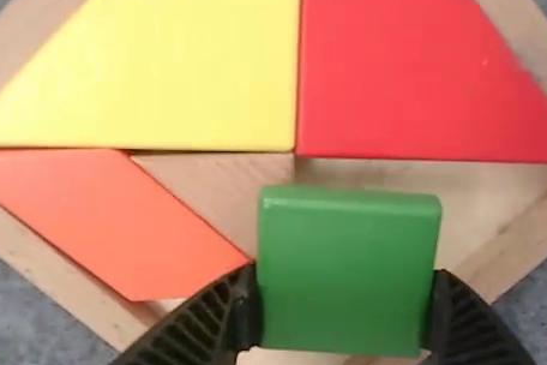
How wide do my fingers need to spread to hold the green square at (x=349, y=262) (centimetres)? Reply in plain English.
It measures about 3.6 centimetres.

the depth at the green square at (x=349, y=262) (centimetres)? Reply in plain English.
The green square at (x=349, y=262) sits about 10.9 centimetres away.

